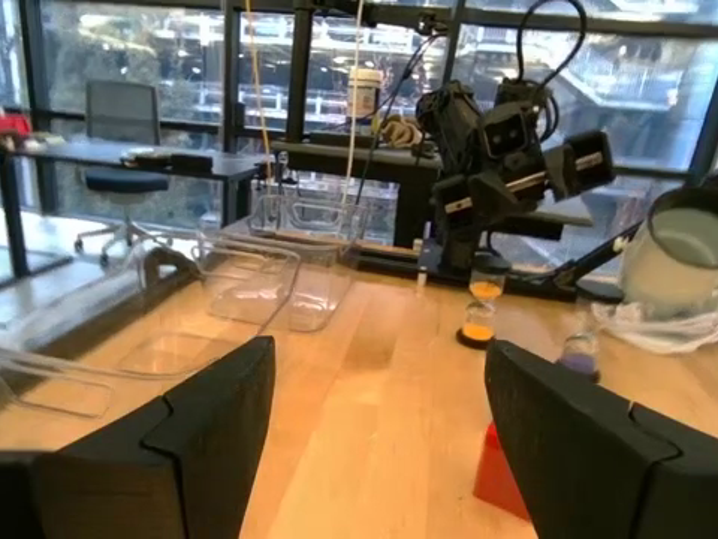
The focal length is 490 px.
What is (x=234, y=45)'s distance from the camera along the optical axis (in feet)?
10.736

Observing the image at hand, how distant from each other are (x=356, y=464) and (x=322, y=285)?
0.942 ft

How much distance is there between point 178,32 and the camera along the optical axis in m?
3.280

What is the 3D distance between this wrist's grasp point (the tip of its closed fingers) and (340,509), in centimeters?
24.5

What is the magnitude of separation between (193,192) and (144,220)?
0.460 m

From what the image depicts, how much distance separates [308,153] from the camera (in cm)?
123.0

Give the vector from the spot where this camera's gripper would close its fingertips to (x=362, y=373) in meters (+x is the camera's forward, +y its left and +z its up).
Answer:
(0.371, 0.001, -0.083)

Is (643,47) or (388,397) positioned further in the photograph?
(643,47)

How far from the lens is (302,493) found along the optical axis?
322 mm

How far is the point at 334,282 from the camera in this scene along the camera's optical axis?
63.5cm

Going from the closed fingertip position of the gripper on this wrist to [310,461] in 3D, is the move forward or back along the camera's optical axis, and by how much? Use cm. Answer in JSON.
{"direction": "forward", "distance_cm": 24.2}

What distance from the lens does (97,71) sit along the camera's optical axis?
3403 millimetres

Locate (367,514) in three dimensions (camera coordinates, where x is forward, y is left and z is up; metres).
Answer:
(0.313, -0.005, -0.159)

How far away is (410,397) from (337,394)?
6.9cm

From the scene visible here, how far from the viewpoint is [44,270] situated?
2923 millimetres

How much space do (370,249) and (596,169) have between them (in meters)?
0.410

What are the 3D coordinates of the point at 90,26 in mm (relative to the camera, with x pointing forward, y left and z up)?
(3321, 1906, 1725)

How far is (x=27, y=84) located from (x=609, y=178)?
4.242 metres

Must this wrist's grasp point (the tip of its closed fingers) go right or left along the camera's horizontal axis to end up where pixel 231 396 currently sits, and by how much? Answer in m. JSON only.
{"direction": "left", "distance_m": 0.024}

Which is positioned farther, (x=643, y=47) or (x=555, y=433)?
(x=643, y=47)

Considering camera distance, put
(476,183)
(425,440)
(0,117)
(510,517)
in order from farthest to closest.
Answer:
(0,117) → (476,183) → (425,440) → (510,517)

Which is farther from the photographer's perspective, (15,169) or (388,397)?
(15,169)

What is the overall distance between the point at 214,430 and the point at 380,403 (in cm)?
38.2

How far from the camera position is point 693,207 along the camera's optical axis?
0.603m

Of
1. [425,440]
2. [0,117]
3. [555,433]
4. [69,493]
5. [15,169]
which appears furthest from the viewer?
[15,169]

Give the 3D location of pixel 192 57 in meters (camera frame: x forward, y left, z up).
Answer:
(3.318, 1.167, 1.477)

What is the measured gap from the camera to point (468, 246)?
0.743m
